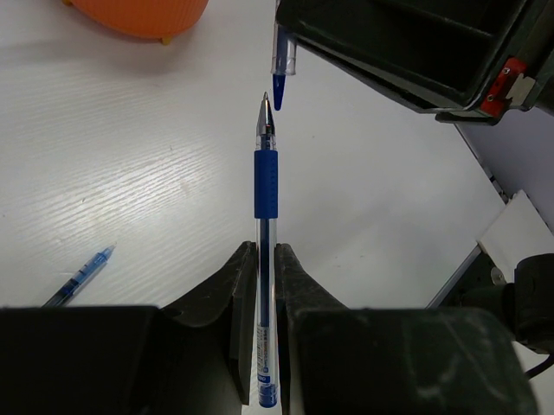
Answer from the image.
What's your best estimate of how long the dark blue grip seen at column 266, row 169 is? Approximately 2.9 centimeters.
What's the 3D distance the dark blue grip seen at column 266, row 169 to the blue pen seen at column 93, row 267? Approximately 17.7 centimeters.
